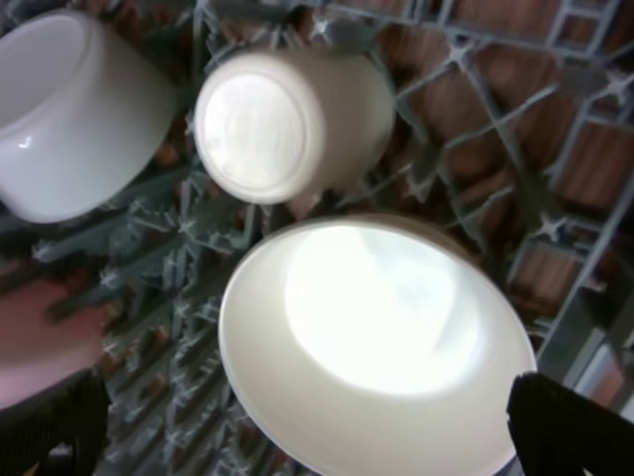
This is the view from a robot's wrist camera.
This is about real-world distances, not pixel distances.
the point at (x=568, y=32) to the point at (x=147, y=201) dist: 26.7 cm.
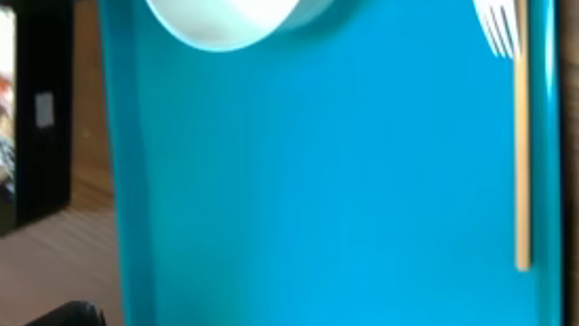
the point at (x=226, y=127) to the point at (x=449, y=211) dist: 15.3 cm.
